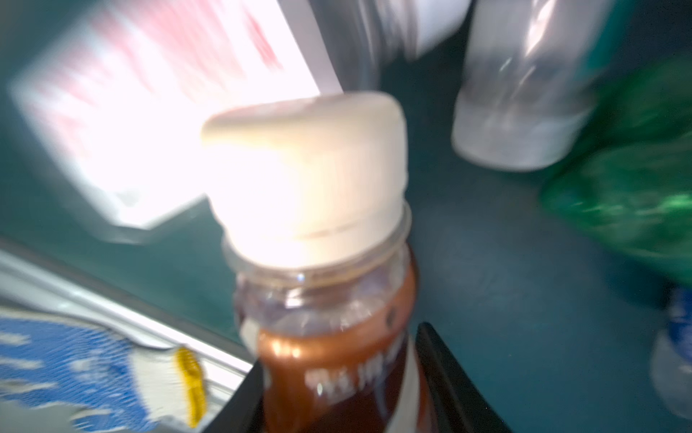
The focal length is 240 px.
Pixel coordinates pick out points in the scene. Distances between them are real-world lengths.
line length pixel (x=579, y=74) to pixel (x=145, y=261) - 24 cm
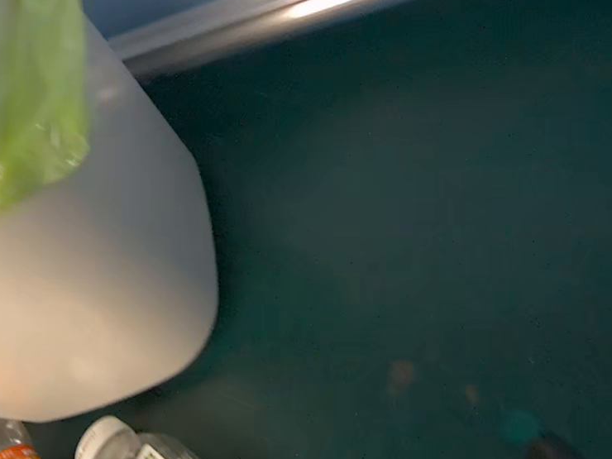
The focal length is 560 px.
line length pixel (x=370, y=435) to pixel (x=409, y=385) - 4 cm
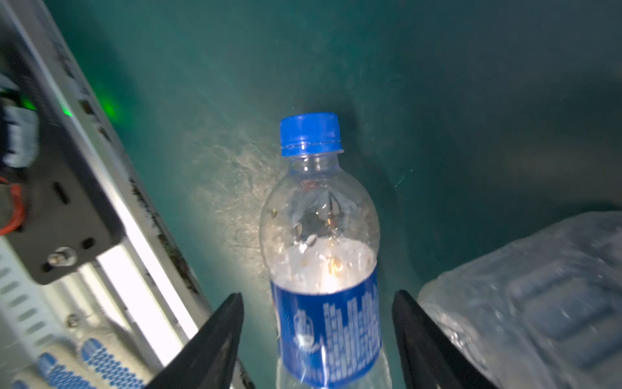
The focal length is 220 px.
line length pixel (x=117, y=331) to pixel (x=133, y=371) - 3 cm
